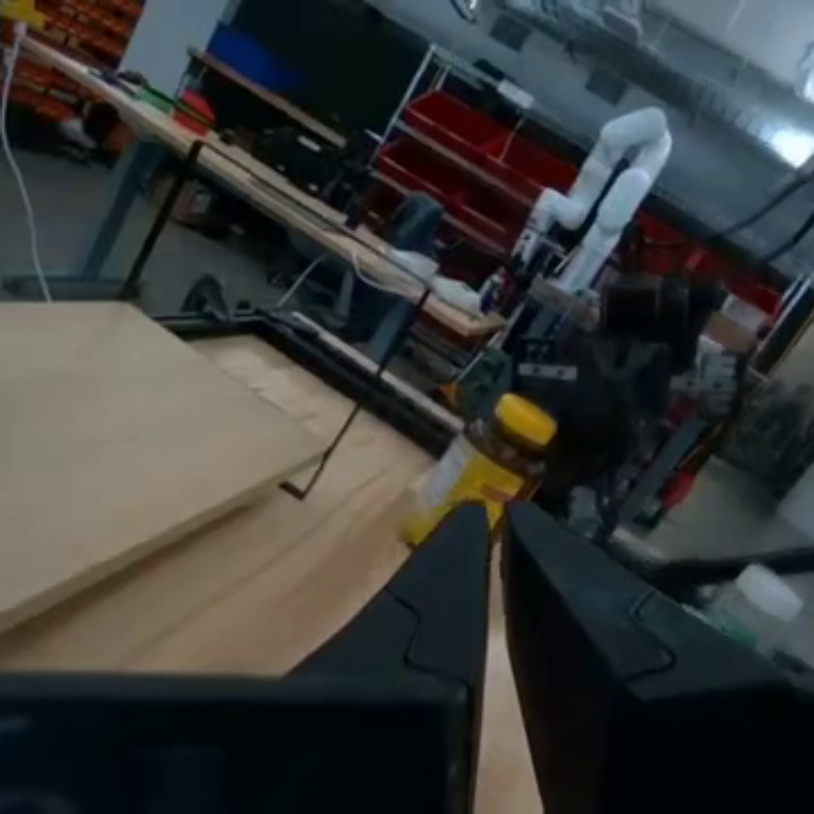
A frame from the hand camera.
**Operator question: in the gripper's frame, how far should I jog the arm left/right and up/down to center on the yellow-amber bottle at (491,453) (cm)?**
right by 2.9; down by 15.7

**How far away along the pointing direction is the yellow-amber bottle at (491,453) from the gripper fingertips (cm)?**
40.5

